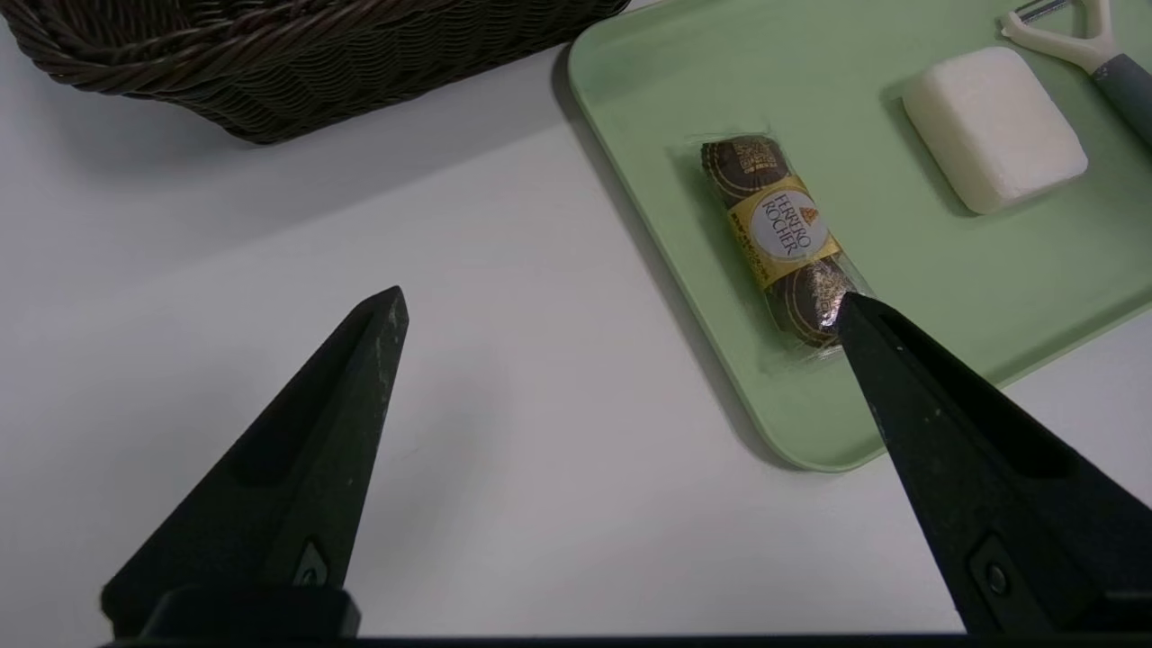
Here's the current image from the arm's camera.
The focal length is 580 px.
In terms of actual size, which is smaller: the soap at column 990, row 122 or the gold label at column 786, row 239?
gold label
Seen from the wrist camera, is moving the green tray at column 1013, row 282 toward the gold label a move to the right or to the left?
left
On the image's horizontal axis, does the gold label fall left or right of the soap?
left
Relative to the photo, should the soap be pushed down or up so it arrives at the green tray at column 1013, row 282?
down
Which direction in the image, down or up, should the gold label be moved toward the soap?
up
